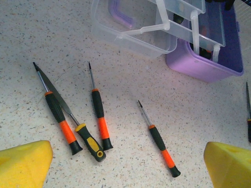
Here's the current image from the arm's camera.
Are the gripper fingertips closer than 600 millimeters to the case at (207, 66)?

yep

